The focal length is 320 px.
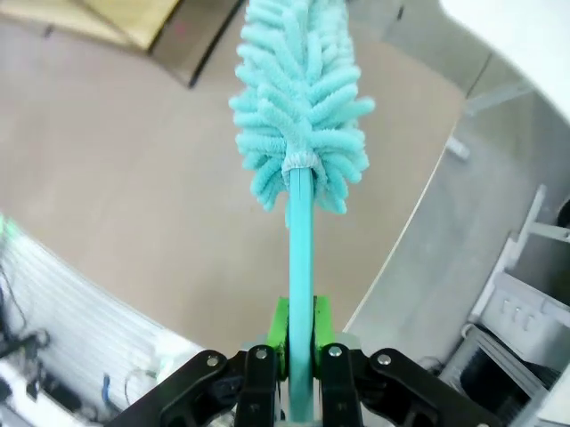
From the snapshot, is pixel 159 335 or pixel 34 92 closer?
pixel 34 92

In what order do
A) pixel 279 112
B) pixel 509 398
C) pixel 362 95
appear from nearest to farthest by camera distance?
pixel 279 112
pixel 362 95
pixel 509 398

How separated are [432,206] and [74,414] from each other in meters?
1.547

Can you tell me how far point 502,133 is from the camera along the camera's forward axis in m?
1.260

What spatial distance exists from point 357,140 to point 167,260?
0.441 meters

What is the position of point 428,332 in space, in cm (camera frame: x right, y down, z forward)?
(70.9, 54.5, 139.5)

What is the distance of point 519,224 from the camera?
4.279 ft

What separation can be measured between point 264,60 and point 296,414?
15.2 centimetres

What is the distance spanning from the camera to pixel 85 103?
0.475 metres

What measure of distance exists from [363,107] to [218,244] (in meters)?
0.391

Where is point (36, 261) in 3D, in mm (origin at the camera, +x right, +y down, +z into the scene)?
(-661, 110, 672)

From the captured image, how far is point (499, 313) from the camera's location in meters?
1.222

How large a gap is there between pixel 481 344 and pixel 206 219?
135.8 centimetres

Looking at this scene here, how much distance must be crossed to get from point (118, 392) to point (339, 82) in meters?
0.918

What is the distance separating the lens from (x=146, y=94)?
0.468 metres

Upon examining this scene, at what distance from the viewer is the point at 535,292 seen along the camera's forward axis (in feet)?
3.392

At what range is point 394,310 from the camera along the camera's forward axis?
1.390 metres

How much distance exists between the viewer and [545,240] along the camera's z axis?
4.185ft

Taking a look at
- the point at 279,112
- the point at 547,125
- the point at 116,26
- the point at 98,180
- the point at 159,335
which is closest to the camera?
the point at 279,112

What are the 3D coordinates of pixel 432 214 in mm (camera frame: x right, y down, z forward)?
(662, -26, 1327)

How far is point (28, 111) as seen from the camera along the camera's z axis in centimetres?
48.3

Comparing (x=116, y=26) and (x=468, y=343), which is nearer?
(x=116, y=26)

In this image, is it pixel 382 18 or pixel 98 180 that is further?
pixel 382 18
